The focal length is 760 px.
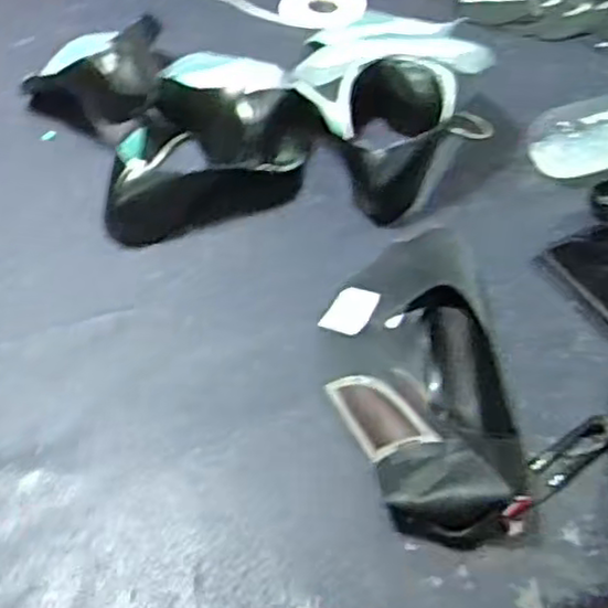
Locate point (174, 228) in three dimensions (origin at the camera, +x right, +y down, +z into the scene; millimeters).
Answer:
(-113, -66, 652)

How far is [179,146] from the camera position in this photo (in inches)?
29.08

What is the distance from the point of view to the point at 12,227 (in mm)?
652

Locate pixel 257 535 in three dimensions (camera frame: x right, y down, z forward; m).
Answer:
(-0.030, 0.140, 0.486)

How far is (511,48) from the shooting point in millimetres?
896

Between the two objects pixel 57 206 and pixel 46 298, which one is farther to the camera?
pixel 57 206

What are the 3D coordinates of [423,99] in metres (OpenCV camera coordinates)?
(0.115, -0.199, 0.730)

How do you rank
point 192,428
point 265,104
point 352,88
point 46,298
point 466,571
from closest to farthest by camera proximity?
point 466,571
point 192,428
point 46,298
point 265,104
point 352,88

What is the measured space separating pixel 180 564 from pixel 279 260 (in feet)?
0.85

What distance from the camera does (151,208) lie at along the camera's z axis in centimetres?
63.2

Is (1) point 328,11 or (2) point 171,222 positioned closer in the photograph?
(2) point 171,222

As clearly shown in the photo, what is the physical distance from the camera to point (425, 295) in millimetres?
585

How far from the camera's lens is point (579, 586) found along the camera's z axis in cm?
47.1

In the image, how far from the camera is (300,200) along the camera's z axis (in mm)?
697

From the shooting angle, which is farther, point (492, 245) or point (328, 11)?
point (328, 11)

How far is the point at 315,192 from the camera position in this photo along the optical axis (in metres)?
0.71

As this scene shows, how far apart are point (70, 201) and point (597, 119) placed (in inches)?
19.18

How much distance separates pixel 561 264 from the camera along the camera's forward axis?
660 millimetres

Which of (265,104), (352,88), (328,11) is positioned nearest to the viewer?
(265,104)

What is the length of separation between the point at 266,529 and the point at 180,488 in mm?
61

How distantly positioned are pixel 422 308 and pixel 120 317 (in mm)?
232

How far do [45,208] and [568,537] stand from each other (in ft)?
1.59

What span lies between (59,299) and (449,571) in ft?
1.14
